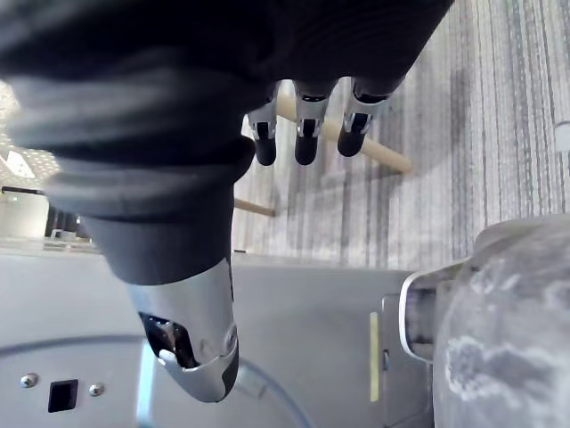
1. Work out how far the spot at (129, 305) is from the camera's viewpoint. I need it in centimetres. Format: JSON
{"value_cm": 17.6}
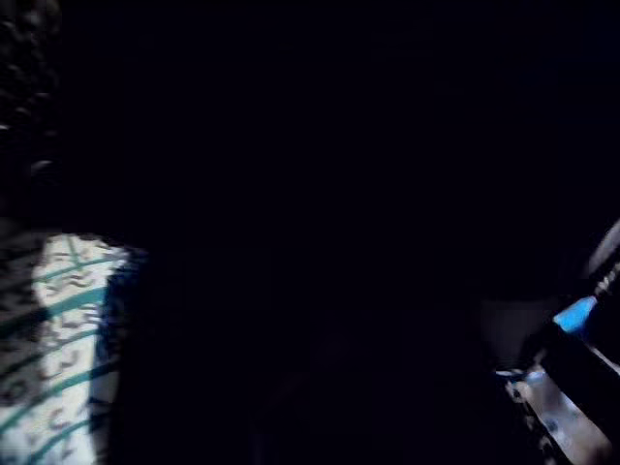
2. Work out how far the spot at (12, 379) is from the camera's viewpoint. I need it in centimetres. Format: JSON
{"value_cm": 6.0}
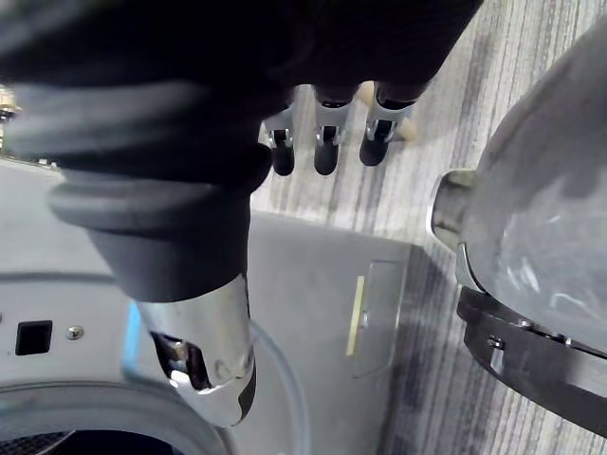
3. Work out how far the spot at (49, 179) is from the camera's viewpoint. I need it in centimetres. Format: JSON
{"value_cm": 13.8}
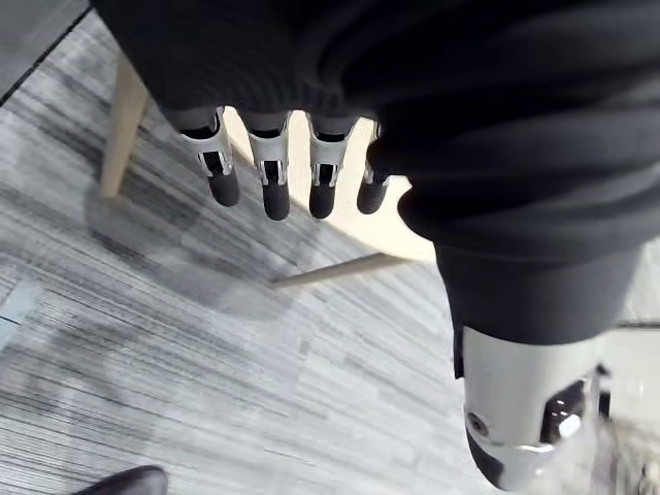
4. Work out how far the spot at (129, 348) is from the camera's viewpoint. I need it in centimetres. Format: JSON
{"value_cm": 48.2}
